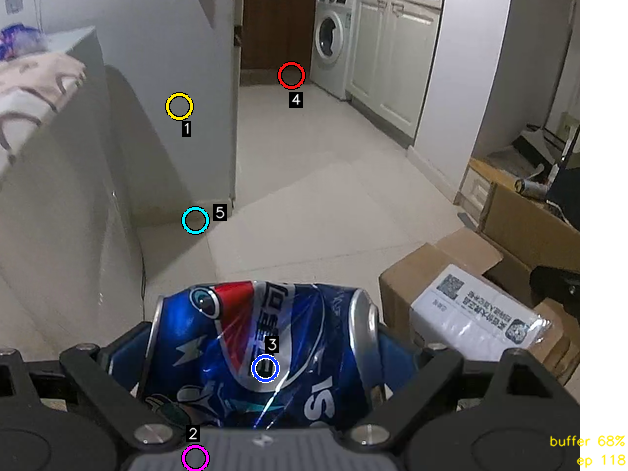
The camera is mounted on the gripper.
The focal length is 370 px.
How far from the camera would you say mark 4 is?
311.5cm.

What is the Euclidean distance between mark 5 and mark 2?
134.8cm.

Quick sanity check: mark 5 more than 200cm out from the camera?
No.

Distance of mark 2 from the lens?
5.2cm.

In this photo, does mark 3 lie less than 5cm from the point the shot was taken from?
No.

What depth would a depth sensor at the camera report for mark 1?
107.7cm.

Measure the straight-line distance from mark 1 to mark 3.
111.9cm.

